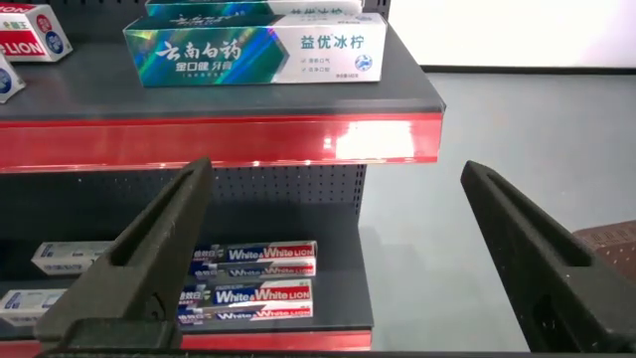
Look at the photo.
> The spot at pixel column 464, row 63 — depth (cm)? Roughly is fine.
270 centimetres
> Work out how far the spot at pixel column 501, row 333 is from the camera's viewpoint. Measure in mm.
1257 millimetres
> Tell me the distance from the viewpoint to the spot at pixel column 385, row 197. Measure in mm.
1714 millimetres
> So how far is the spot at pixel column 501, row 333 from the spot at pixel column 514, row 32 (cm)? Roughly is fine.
232 centimetres
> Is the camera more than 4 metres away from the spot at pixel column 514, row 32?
no
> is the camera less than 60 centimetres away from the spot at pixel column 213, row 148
yes
